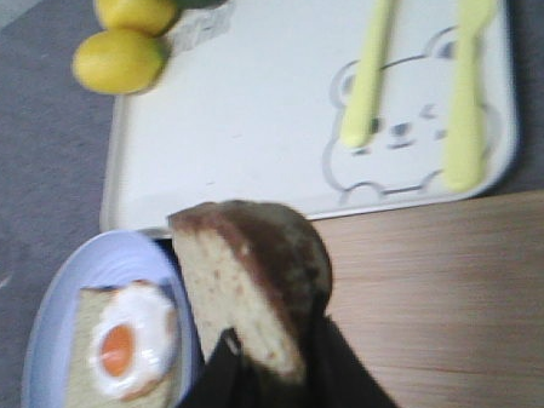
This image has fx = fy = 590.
[request] I need to know: is the spot at [531, 125] over 100 mm from the camera? (Y/N)
[reply] Y.
[request] Is the spot at [448, 114] more distant from the camera than 400 mm? (Y/N)
[reply] N.
[request] Work out how far the spot at [290, 164] is from the camera's viewpoint. Answer in millimeters. Number only.
[reply] 404
